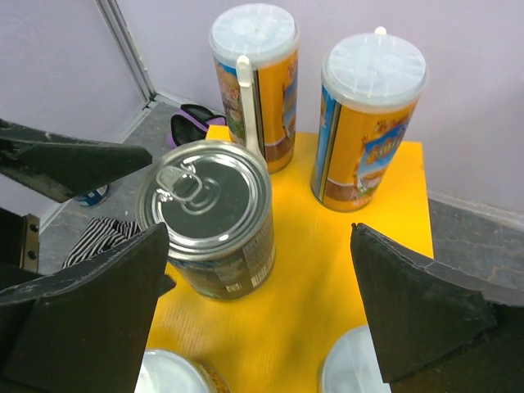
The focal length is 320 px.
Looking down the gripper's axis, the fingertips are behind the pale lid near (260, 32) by 0.152 m.
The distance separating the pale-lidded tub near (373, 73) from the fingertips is 0.127 m.
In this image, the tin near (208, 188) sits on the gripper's left.
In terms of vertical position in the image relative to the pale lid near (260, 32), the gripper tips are further down.
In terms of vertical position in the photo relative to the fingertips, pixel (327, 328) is further down.
